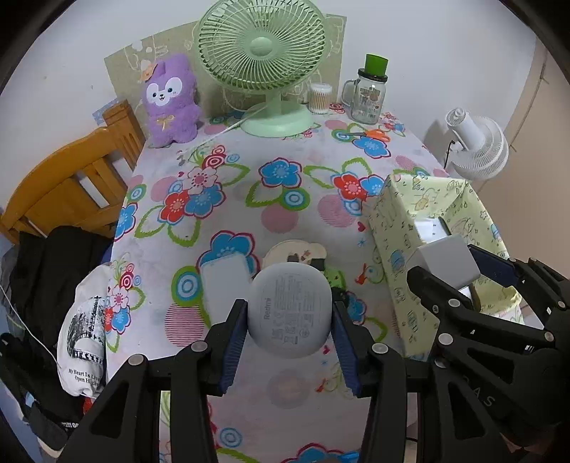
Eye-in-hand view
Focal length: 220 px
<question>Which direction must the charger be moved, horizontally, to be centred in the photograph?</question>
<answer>left</answer>
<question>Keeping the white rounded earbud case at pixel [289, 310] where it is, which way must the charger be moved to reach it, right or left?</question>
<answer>left</answer>
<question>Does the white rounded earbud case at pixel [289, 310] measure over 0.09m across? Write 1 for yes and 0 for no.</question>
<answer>0</answer>
